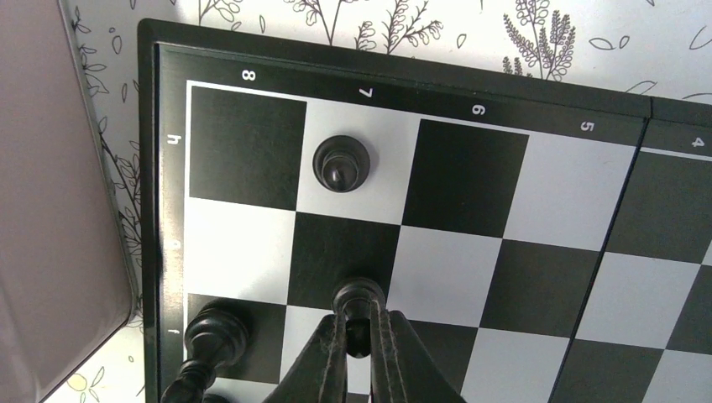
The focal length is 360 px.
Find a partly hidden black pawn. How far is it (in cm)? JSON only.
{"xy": [342, 159], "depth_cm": 8.2}
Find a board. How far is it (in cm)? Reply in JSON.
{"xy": [522, 222], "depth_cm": 10.9}
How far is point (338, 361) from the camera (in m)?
0.073
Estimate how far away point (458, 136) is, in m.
0.101
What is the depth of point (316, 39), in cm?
10.9
